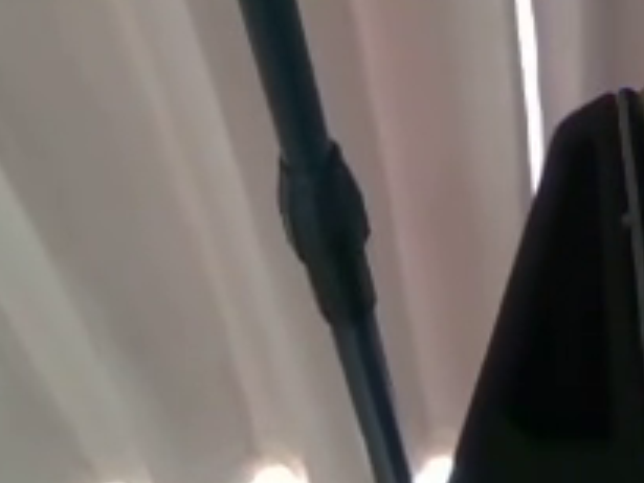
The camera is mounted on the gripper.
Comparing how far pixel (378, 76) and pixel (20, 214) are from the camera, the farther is pixel (20, 214).
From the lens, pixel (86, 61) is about 710 millimeters away.
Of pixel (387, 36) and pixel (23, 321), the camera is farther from pixel (23, 321).
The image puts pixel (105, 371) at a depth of 1033 millimeters.
